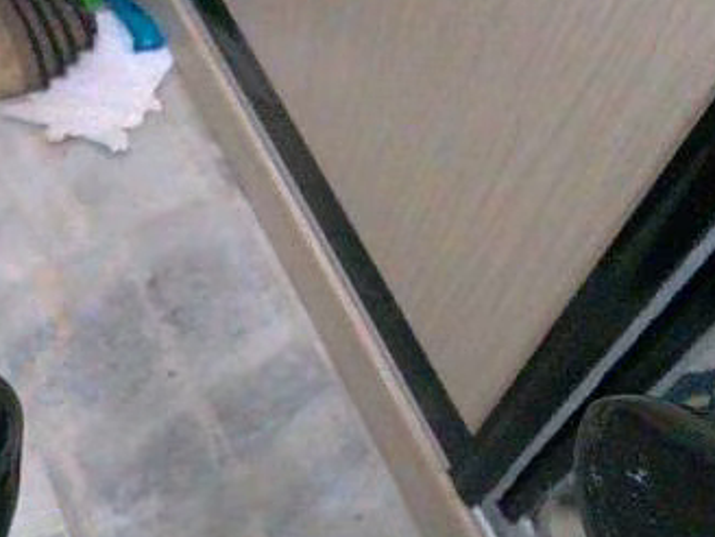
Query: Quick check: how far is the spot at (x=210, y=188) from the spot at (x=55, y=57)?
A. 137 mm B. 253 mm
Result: B
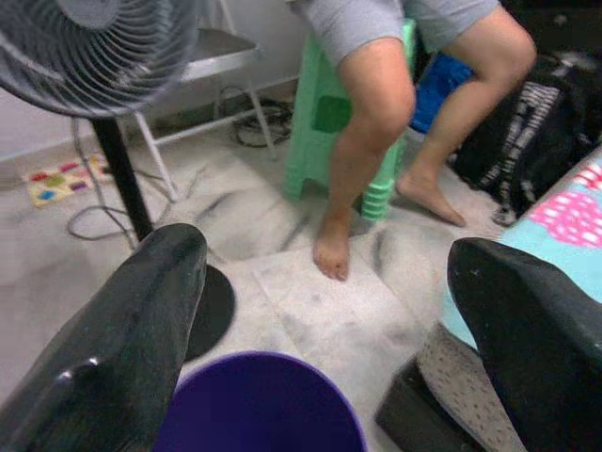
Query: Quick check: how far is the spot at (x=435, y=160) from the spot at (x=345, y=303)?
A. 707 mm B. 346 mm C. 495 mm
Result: C
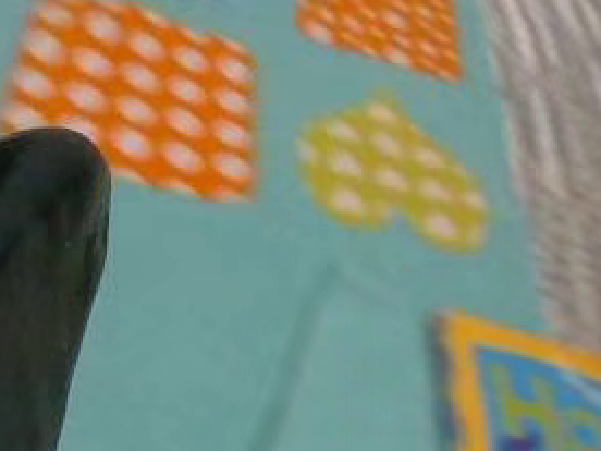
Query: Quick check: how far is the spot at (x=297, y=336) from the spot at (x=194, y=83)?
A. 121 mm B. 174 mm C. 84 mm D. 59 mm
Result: B
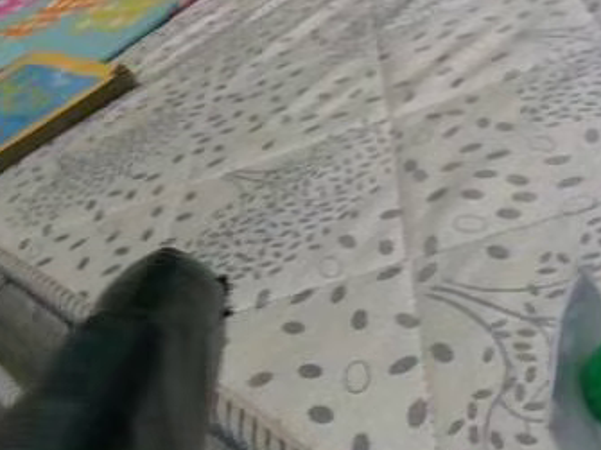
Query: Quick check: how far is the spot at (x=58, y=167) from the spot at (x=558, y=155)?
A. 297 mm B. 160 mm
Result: A
